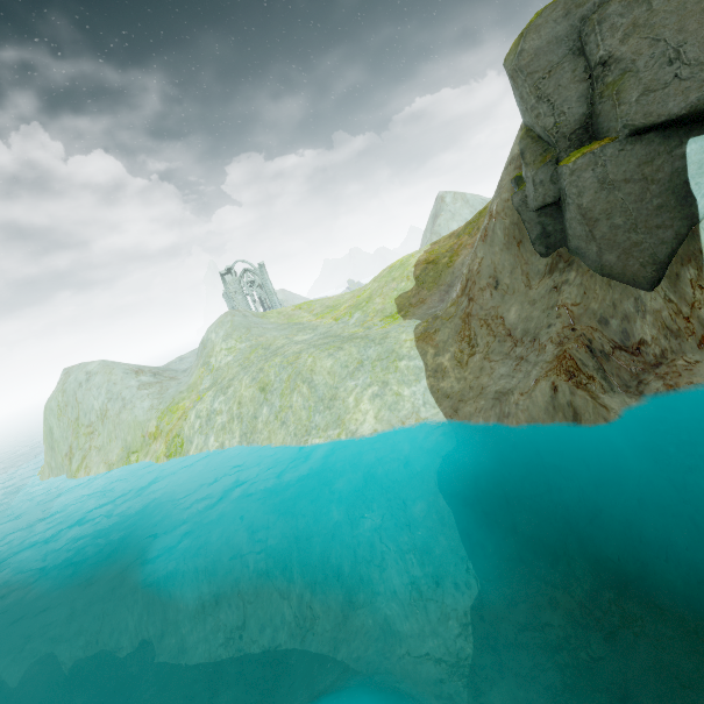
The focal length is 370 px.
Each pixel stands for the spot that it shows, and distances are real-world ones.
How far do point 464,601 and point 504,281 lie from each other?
43.2 feet

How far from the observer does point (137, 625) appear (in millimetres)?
20069

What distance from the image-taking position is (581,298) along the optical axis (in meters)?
14.2

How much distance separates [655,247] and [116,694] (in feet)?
103

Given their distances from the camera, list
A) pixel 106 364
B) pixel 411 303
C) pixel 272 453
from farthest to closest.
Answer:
pixel 106 364
pixel 411 303
pixel 272 453

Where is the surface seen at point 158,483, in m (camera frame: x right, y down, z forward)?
(-13.06, 8.88, 25.12)

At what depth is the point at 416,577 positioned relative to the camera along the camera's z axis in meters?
13.6

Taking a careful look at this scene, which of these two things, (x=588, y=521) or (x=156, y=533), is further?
(x=156, y=533)

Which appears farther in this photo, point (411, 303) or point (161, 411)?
point (161, 411)

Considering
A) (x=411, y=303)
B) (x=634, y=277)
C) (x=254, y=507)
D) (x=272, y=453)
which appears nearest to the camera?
(x=634, y=277)

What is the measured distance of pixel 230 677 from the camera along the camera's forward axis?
15.6m

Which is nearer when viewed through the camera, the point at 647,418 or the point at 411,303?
the point at 647,418

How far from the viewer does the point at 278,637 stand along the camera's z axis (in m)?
16.2

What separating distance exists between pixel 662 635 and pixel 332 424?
13667 millimetres

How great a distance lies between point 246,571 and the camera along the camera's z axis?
17510mm

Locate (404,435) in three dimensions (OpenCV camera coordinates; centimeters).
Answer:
(234, 376, 1678)

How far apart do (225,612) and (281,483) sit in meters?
6.07

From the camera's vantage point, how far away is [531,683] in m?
10.7

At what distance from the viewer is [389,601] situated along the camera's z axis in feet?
44.4

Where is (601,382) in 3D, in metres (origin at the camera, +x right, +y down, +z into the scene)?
(8.49, 1.03, 12.78)

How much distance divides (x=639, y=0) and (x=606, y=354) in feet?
35.6

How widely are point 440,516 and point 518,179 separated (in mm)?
14813

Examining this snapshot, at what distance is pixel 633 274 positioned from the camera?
13249 millimetres
